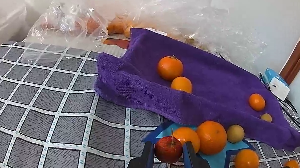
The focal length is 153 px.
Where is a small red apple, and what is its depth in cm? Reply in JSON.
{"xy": [169, 150], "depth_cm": 11.3}
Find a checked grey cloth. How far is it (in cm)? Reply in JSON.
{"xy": [46, 121], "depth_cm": 12.4}
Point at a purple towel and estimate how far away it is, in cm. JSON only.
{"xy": [210, 89], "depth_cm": 28.3}
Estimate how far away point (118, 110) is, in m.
0.175
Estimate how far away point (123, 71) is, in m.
0.166
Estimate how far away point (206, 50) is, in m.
0.372
